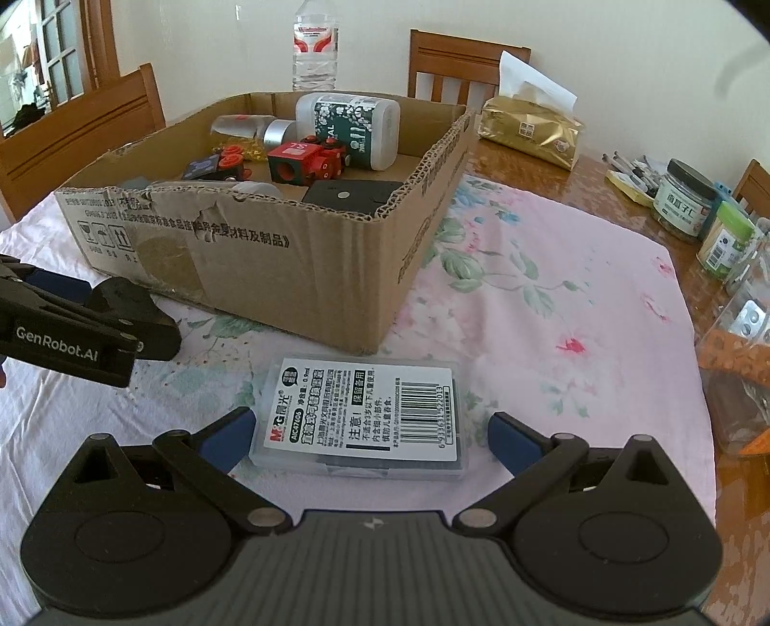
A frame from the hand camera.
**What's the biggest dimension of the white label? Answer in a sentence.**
The true length of the white label, not its pixel size, is 3.2 in.

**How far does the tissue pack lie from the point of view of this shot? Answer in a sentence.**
Along the camera's viewing axis, the tissue pack is 14.4 in out.

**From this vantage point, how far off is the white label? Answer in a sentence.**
Along the camera's viewing axis, the white label is 5.7 in out.

